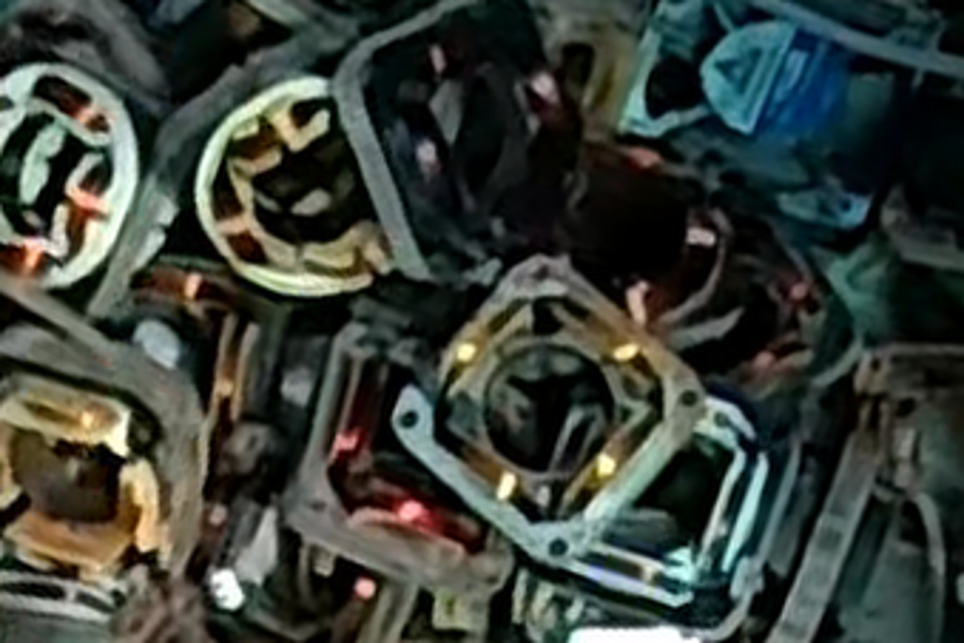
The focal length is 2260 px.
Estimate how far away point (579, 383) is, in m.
0.743
